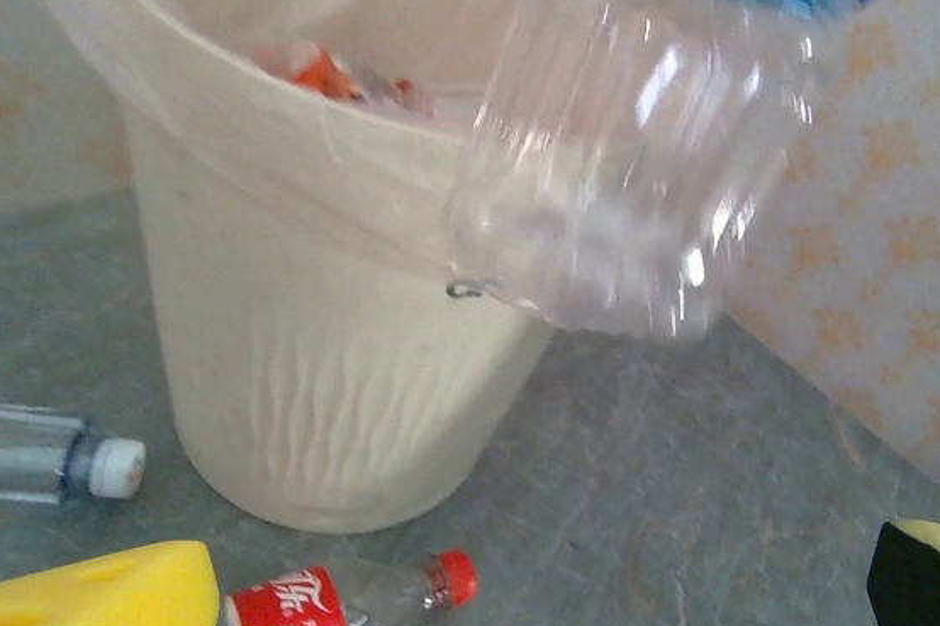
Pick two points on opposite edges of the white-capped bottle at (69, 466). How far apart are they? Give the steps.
Physical span ≈ 4.5 cm
Opposite edges: (67, 501), (72, 416)
Apparent span = sqrt((72 - 67)^2 + (501 - 416)^2) = 85 px
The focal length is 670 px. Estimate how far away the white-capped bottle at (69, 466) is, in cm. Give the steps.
Distance = focal length * physical span / apparent span = 670 * 4.5 / 85 = 35.5 cm
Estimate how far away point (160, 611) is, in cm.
8.4
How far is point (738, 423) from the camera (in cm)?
61.3
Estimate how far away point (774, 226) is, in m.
0.73
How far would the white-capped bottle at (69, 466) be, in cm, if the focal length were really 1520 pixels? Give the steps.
Distance = focal length * physical span / apparent span = 1520 * 4.5 / 85 = 80.5 cm
